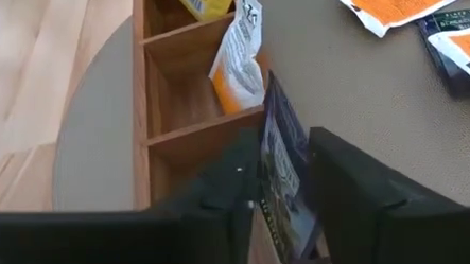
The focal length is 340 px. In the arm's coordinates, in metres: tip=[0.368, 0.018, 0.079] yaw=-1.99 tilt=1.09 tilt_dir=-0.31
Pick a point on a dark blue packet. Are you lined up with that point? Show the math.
Dark blue packet: pixel (284, 168)
Going straight down, the gripper lands at: (289, 157)
Gap right in the picture ≈ -0.002 m
Gap up in the picture ≈ -0.002 m
Picture right, in the arm's axes = (cos(yaw), sin(yaw)) = (cos(-1.99), sin(-1.99)) = (-0.407, -0.913)
Picture up, in the arm's axes = (-sin(yaw), cos(yaw)) = (0.913, -0.407)
Move = gap right × picture right + gap up × picture up = -0.002 × (-0.407, -0.913) + (-0.002) × (0.913, -0.407) = (-0.001, 0.003) m
Goal = tip + move = (0.368, 0.018) + (-0.001, 0.003) = (0.367, 0.021) m
Length of the move = √((-0.001)² + 0.003²) = 0.003 m
Lined up (within 0.02 m)? 0.003 < 0.02, so yes
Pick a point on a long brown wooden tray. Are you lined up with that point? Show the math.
Long brown wooden tray: pixel (155, 49)
Going straight down, the gripper lands at: (289, 157)
Gap right in the picture ≈ -0.083 m
Gap up in the picture ≈ 0.103 m
Picture right, in the arm's axes = (cos(yaw), sin(yaw)) = (cos(-1.99), sin(-1.99)) = (-0.407, -0.913)
Picture up, in the arm's axes = (-sin(yaw), cos(yaw)) = (0.913, -0.407)
Move = gap right × picture right + gap up × picture up = -0.083 × (-0.407, -0.913) + 0.103 × (0.913, -0.407) = (0.128, 0.034) m
Goal = tip + move = (0.368, 0.018) + (0.128, 0.034) = (0.496, 0.052) m
Length of the move = √(0.128² + 0.034²) = 0.132 m
Lined up (within 0.02 m)? 0.132 ≥ 0.02, so no
